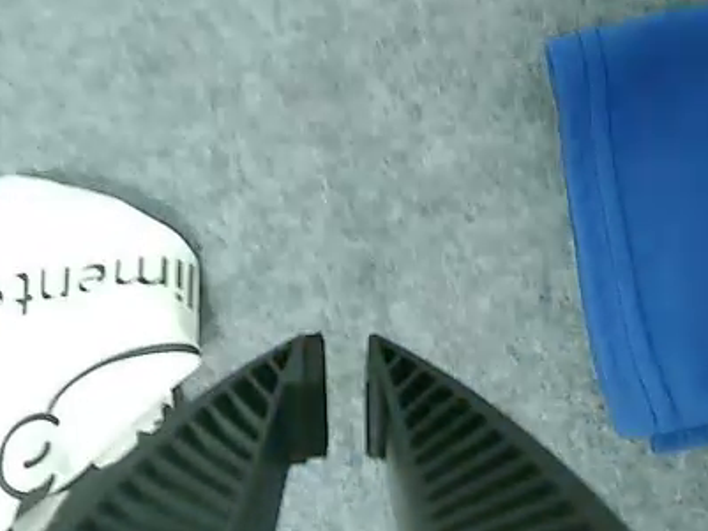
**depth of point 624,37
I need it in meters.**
0.278 meters

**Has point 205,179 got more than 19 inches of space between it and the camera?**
No

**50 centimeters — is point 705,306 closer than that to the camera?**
Yes

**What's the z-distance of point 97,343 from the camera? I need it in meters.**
0.292 meters

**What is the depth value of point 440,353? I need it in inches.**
11.7 inches

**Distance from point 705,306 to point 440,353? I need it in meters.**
0.093 meters

